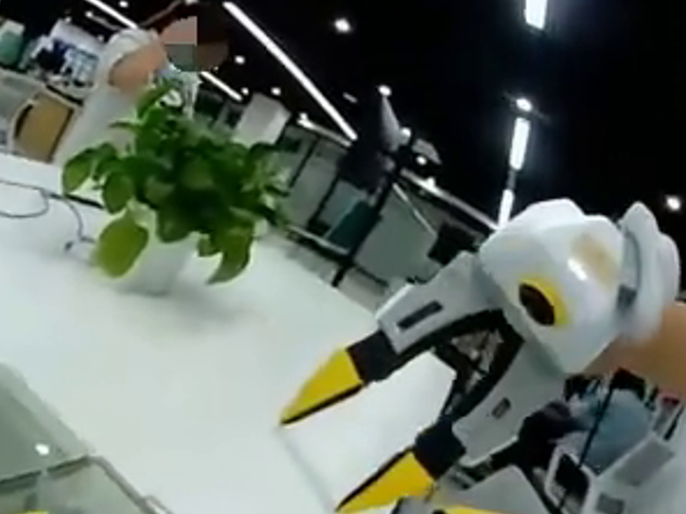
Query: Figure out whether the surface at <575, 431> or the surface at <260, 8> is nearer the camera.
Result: the surface at <575, 431>
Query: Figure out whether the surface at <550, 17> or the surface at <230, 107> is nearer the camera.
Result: the surface at <550, 17>
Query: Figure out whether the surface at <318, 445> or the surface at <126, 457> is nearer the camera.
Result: the surface at <126, 457>
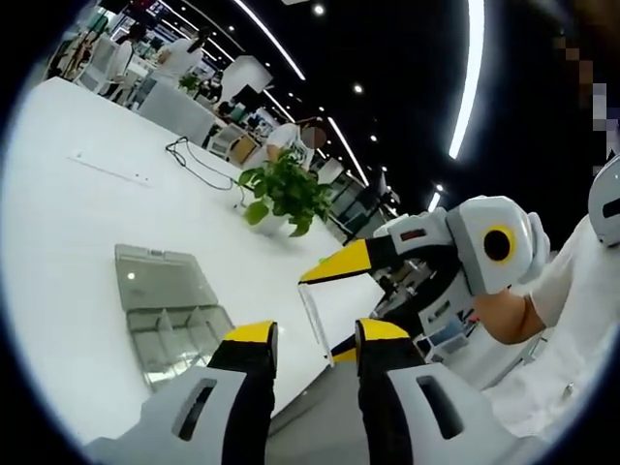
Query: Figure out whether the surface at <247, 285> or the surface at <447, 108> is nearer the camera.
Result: the surface at <247, 285>
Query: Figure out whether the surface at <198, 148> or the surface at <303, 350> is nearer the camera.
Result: the surface at <303, 350>
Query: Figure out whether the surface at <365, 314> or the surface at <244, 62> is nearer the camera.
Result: the surface at <365, 314>
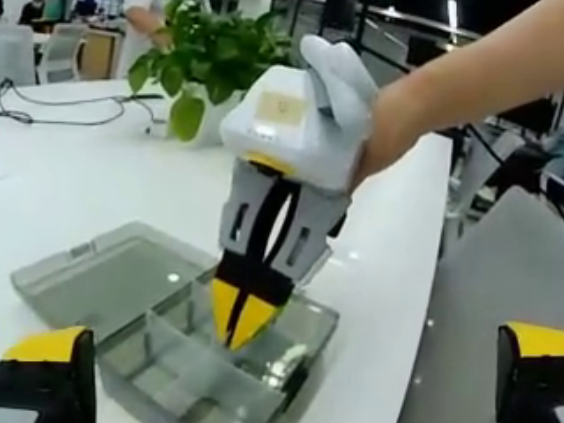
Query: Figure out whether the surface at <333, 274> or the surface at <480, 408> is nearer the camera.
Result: the surface at <480, 408>
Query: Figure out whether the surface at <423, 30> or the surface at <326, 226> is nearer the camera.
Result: the surface at <326, 226>
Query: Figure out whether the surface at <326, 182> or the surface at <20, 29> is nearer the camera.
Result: the surface at <326, 182>
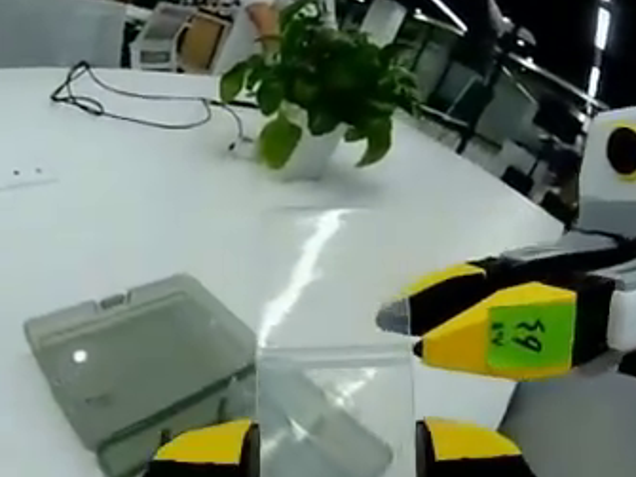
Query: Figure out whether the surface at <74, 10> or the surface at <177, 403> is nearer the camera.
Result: the surface at <177, 403>
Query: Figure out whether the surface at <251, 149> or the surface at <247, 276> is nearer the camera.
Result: the surface at <247, 276>
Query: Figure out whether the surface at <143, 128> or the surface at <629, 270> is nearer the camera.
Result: the surface at <629, 270>
